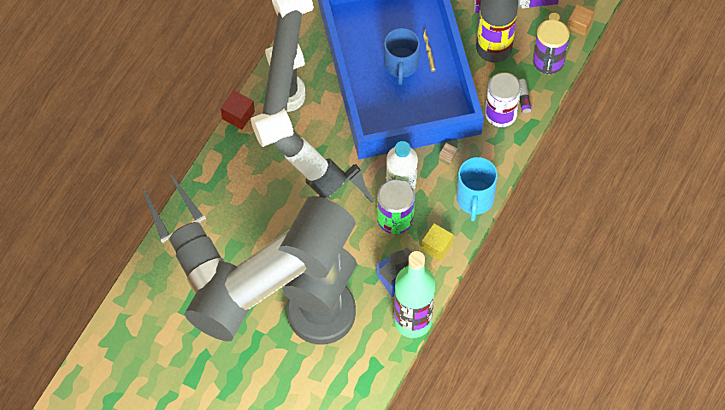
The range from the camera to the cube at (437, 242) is 4.23 metres.
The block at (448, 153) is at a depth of 4.34 metres.
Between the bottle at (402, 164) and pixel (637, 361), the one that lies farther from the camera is pixel (637, 361).
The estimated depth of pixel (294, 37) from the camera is 3.95 metres.
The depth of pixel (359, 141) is 4.29 metres.
